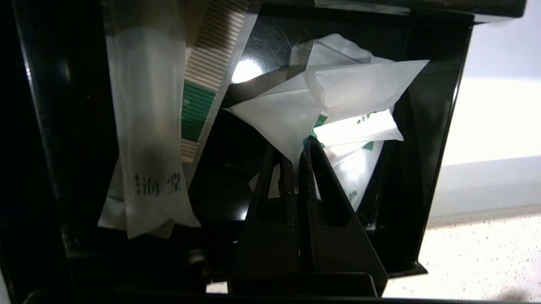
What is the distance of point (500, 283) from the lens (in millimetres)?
257

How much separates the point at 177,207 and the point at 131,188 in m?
0.02

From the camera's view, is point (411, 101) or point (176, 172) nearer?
point (176, 172)

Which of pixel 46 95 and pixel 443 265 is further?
pixel 443 265

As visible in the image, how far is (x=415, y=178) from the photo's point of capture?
15.9cm

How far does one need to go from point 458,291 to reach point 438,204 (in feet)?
0.33

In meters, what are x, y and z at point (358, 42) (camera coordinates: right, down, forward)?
(0.048, -0.063, 0.154)

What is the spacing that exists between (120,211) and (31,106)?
0.07 m

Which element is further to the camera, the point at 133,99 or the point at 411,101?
the point at 411,101

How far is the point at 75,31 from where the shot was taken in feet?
0.42

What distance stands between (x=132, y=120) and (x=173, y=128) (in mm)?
18

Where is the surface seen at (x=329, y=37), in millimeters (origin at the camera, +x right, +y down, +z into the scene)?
(31, -63, 147)

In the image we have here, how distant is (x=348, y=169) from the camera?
0.17m

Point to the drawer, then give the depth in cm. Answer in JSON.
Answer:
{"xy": [427, 169], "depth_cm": 15.1}

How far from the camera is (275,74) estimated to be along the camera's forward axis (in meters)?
0.15

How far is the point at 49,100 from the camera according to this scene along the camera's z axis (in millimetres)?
131

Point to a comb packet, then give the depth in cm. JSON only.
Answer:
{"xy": [209, 71], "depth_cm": 13.5}

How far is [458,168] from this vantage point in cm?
21.3

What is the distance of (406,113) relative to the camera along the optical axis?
16.3 centimetres
